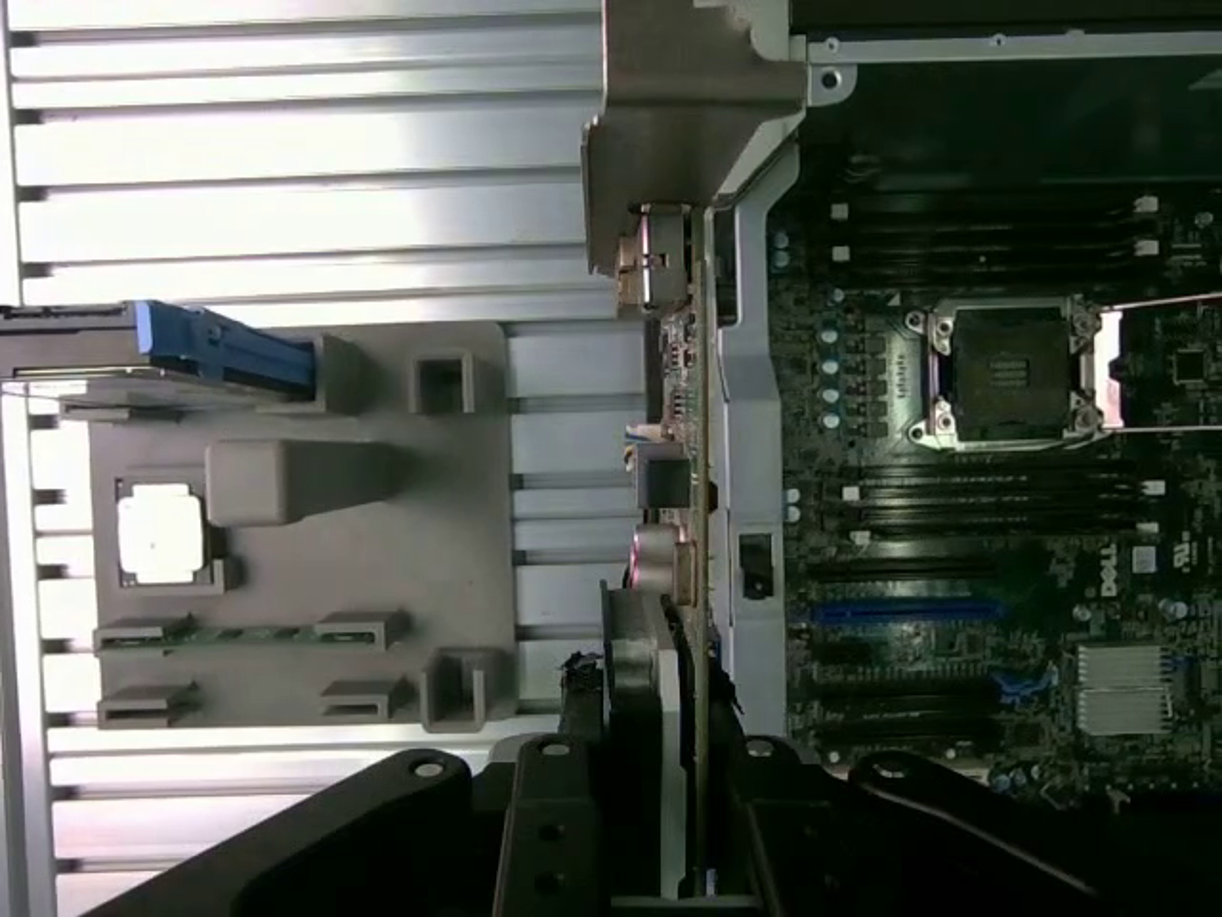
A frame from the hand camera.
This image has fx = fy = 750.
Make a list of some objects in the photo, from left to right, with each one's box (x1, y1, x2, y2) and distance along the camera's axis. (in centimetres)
1. green computer motherboard: [769, 172, 1222, 808]; 37.3 cm
2. silver heat sink: [1077, 644, 1170, 737]; 36.9 cm

